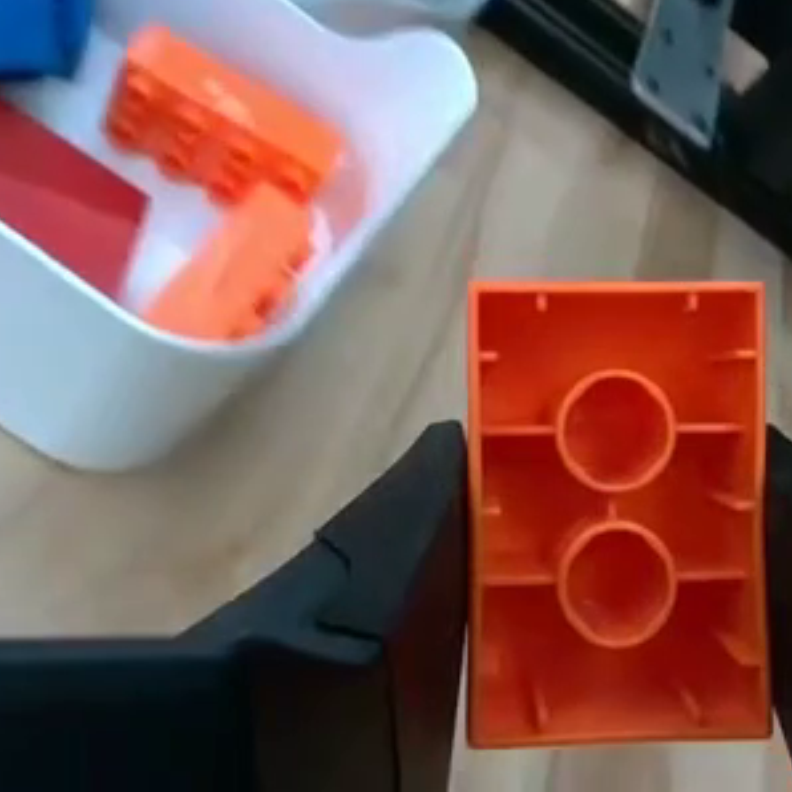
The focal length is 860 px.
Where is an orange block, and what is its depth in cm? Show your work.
Position in the image: (620, 655)
Edges: (619, 285), (619, 740)
Span in the image = 740 - 285 = 455 px
Real span ≈ 4.7 cm
Distance from the camera = focal length * real span / span in the image = 860 * 4.7 / 455 = 8.9 cm
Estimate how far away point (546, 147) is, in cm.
39.3
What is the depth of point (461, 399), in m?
0.287
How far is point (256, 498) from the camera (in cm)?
23.0
